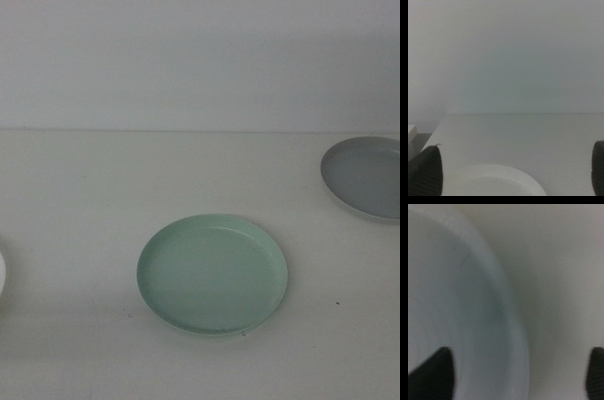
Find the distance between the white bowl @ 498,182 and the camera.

~40.9 cm

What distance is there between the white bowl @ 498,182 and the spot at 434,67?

~35.3 cm

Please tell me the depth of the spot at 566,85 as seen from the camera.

~63.1 cm

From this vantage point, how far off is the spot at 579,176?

~42.2 cm

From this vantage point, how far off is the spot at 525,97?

~64.7 cm

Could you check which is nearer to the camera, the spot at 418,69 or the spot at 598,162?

The spot at 598,162

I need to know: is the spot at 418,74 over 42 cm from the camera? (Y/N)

Y

